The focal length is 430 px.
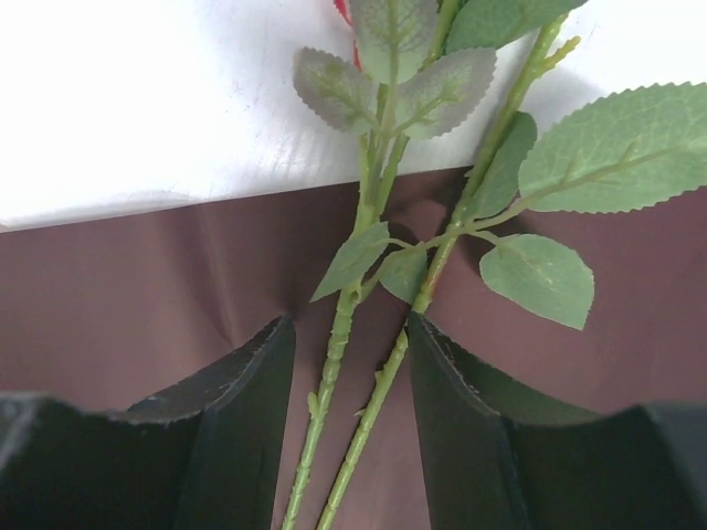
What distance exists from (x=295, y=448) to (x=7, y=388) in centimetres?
11.2

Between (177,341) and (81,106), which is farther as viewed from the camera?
(177,341)

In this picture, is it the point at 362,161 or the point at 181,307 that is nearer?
the point at 362,161

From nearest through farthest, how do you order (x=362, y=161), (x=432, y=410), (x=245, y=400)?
(x=245, y=400) → (x=432, y=410) → (x=362, y=161)

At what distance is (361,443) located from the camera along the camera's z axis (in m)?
0.169

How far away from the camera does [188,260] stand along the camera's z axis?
0.150 meters

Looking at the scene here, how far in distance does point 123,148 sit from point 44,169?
0.028 m

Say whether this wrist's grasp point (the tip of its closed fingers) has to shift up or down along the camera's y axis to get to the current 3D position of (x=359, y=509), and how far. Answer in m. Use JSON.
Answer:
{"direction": "down", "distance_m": 0.083}

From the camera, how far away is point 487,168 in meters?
0.137

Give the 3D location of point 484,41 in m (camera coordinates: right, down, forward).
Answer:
(0.033, -0.059, 0.110)

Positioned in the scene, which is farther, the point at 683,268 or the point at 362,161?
the point at 683,268

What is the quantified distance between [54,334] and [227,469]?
4.87 inches

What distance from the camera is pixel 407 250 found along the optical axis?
0.464 ft

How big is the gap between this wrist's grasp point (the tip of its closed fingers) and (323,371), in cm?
2.4

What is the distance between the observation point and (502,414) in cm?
6.3

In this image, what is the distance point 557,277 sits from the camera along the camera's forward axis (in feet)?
0.421

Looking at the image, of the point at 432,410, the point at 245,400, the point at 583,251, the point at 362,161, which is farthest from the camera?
the point at 583,251

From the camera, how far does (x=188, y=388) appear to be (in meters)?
0.082

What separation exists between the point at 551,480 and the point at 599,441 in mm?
13

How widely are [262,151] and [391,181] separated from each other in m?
0.045

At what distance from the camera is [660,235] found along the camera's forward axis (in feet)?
0.498

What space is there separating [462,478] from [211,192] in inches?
4.56

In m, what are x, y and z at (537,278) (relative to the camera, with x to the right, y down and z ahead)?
(0.056, 0.002, 0.132)

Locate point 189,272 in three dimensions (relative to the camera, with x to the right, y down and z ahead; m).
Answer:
(-0.058, 0.000, 0.151)

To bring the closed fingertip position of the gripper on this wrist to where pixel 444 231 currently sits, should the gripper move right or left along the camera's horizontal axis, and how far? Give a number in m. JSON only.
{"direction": "right", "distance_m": 0.032}

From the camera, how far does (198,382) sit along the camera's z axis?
8.6 centimetres

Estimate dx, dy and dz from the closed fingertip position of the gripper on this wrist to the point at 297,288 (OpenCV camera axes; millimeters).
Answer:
(-19, -11, 5)
